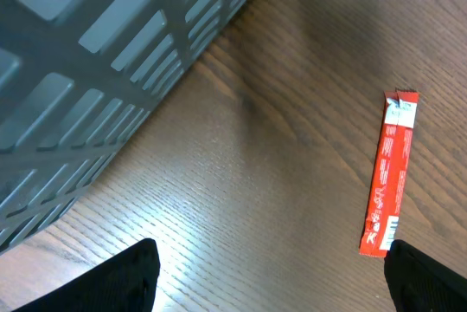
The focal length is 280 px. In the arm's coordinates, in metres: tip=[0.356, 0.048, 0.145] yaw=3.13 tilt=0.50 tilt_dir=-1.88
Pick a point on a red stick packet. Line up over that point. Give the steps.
Red stick packet: pixel (401, 100)
Spot straight below the gripper: (240, 197)
Offset right in the picture ≈ 0.148 m
Offset up in the picture ≈ 0.092 m
Picture right, in the arm's axes = (cos(yaw), sin(yaw)) = (cos(3.13), sin(3.13)) = (-1.000, 0.012)
Picture up, in the arm's axes = (-sin(yaw), cos(yaw)) = (-0.012, -1.000)
Move = offset right * picture right + offset up * picture up = 0.148 * (-1.000, 0.012) + 0.092 * (-0.012, -1.000) = (-0.149, -0.090) m
Target = tip + move = (0.356, 0.048) + (-0.149, -0.090) = (0.207, -0.042) m
Distance to move = sqrt((-0.149)^2 + (-0.090)^2) = 0.174 m
Lined up before moving (within 0.02 m)? 0.174 >= 0.02, so no
